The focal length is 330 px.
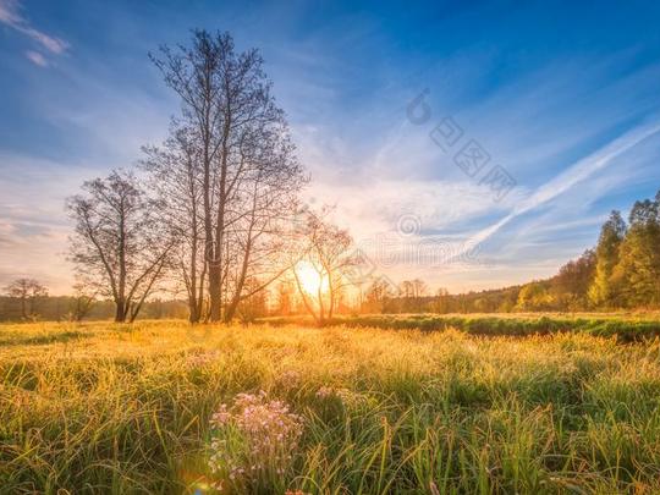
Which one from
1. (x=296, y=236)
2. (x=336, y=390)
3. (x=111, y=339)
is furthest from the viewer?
(x=296, y=236)

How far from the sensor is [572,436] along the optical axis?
2.40 metres

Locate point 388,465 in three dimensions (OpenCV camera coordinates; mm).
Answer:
(381, 1421, 2159)

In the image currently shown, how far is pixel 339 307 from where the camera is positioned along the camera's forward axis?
47219 millimetres

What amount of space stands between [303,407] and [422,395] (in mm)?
1216

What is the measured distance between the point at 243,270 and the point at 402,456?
10.9 m

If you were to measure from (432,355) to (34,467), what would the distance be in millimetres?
4748

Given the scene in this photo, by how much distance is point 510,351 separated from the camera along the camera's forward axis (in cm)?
592

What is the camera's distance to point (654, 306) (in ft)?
100

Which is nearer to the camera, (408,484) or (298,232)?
(408,484)

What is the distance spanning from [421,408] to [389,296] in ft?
188

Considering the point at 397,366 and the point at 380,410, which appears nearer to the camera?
the point at 380,410

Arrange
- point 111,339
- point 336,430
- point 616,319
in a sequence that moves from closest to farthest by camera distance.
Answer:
point 336,430 → point 111,339 → point 616,319

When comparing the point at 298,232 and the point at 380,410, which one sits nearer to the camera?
the point at 380,410

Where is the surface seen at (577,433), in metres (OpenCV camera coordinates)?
(1.91, 1.44, 2.49)

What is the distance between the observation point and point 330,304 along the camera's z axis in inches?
1141

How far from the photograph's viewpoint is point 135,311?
2014 centimetres

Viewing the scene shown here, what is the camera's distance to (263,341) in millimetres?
6245

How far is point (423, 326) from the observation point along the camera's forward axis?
73.1 feet

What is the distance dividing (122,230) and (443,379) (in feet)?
67.3

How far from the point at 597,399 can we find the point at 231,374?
12.7 feet

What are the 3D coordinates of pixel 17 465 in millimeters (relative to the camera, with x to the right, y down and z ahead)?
(-1742, 1220, 1939)

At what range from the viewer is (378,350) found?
561 cm
